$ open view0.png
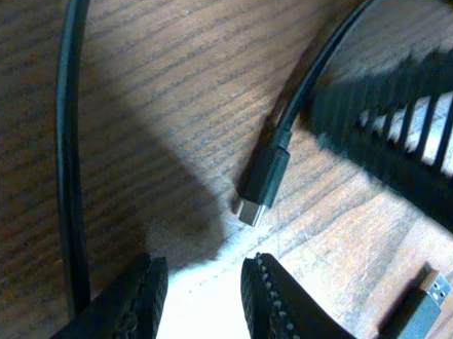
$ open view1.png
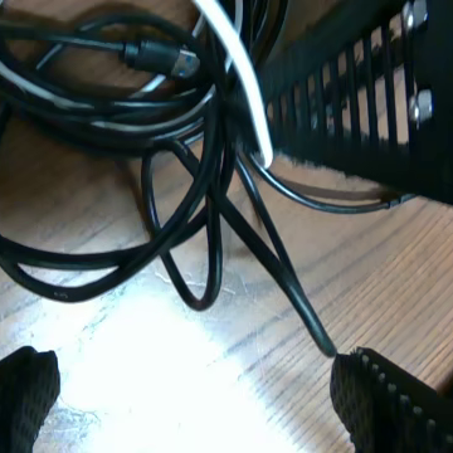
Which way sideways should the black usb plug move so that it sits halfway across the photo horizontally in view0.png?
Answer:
Left
